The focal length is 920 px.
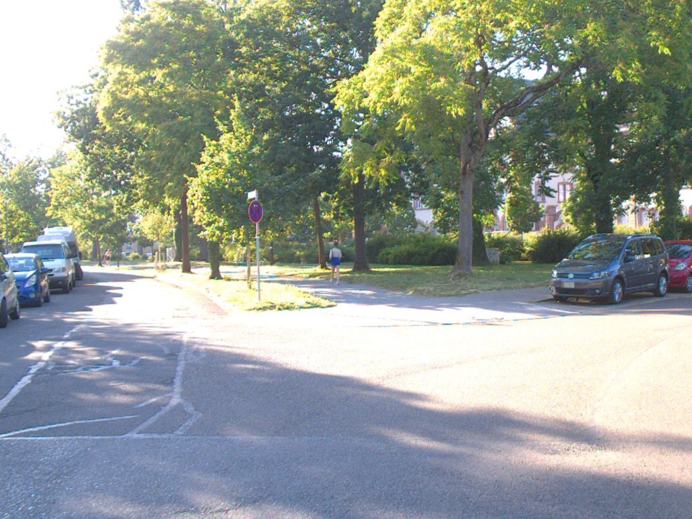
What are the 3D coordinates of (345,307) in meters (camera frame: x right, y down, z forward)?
(-0.01, 1.17, 23.61)

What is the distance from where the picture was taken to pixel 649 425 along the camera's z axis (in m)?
7.53

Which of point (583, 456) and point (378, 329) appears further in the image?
point (378, 329)

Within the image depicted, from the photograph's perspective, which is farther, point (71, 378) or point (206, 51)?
point (206, 51)

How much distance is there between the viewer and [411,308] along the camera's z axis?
2246 centimetres

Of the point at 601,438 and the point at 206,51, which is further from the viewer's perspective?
the point at 206,51

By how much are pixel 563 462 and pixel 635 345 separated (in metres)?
7.23

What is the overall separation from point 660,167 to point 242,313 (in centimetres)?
2341

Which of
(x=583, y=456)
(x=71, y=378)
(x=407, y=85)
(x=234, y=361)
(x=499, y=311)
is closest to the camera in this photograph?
(x=583, y=456)

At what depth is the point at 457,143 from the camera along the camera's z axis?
35.3 meters

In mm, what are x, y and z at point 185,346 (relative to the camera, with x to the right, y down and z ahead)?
(-2439, 1262, 14280)

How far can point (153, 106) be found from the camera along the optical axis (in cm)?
4569

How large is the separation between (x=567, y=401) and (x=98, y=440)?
13.9 feet

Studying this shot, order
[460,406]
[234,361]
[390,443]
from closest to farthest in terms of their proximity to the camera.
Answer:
[390,443] → [460,406] → [234,361]

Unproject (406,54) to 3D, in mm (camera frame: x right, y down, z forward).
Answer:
(1600, -5206, 24397)

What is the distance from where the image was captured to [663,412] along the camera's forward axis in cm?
806

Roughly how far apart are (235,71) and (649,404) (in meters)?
38.4

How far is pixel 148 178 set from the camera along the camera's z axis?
49152 millimetres

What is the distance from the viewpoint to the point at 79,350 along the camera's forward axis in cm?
1430

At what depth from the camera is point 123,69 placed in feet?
143

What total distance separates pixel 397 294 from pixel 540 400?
724 inches

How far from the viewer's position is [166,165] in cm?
4540

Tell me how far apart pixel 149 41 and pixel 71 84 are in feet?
49.1
